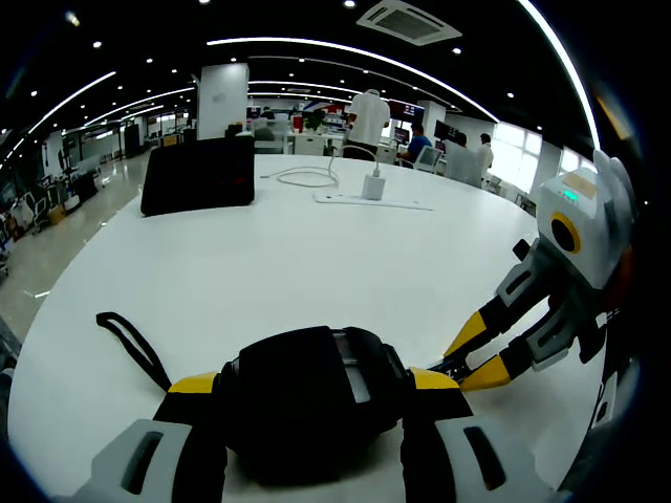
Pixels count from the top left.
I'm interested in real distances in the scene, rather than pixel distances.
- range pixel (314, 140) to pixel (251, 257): 325 cm
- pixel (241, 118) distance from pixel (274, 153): 283 cm
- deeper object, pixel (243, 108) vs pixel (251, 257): pixel (243, 108)
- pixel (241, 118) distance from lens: 420 cm
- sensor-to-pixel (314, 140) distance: 293 cm
